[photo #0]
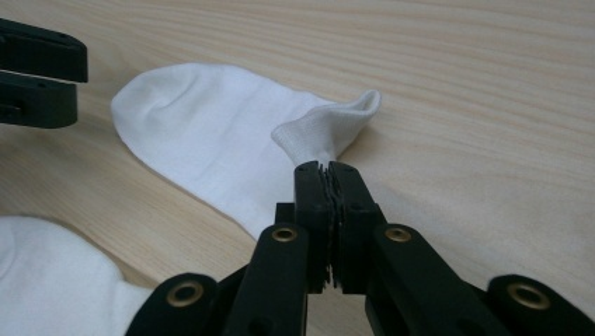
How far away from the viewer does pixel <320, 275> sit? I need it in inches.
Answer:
3.1 in
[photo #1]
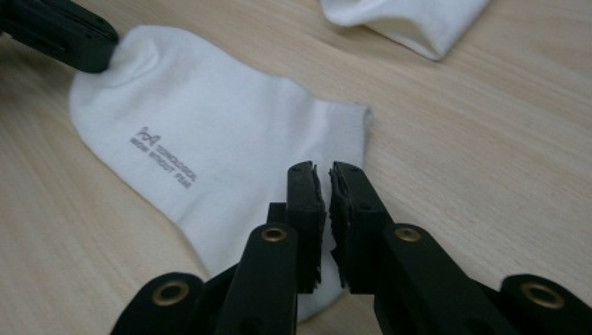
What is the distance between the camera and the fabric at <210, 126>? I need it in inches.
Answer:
5.6 in
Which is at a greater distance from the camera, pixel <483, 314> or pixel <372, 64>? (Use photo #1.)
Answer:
Pixel <372, 64>
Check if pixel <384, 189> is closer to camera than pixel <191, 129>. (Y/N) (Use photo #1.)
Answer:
Y
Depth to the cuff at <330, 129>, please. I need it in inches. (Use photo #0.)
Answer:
4.6 in
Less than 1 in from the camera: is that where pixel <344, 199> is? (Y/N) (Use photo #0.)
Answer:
N
